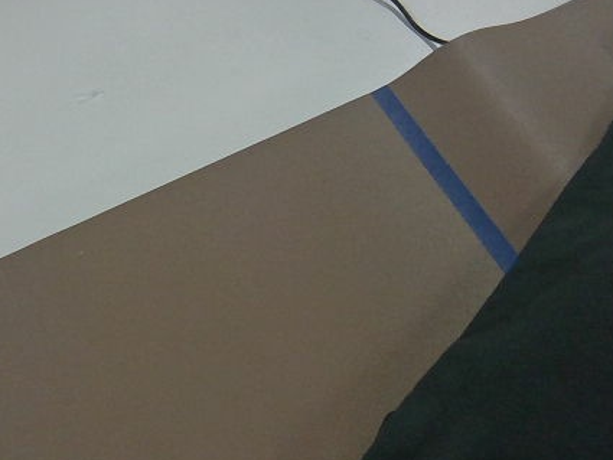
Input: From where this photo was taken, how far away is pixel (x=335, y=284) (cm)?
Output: 31.3cm
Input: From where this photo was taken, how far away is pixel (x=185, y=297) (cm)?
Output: 31.8cm
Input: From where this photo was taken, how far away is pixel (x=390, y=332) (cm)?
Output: 29.9cm
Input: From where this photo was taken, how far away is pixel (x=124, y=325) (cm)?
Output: 31.4cm
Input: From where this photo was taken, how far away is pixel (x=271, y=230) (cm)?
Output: 33.1cm
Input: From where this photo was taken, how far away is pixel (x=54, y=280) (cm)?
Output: 33.0cm
